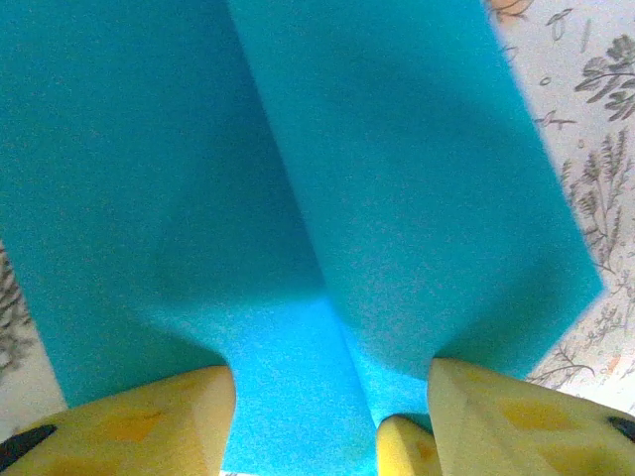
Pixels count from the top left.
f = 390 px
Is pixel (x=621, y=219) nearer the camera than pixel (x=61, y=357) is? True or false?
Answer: false
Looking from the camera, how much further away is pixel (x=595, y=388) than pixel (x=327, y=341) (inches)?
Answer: I'd say 6.0in.
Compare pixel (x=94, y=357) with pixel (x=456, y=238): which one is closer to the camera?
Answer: Going with pixel (x=94, y=357).
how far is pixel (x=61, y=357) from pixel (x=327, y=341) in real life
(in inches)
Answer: Somewhere around 2.3in.
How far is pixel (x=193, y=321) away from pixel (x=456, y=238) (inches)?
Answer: 2.7in or so.
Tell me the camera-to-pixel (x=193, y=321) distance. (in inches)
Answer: That's 3.1in.
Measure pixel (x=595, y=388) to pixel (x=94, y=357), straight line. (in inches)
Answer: approx 11.7in
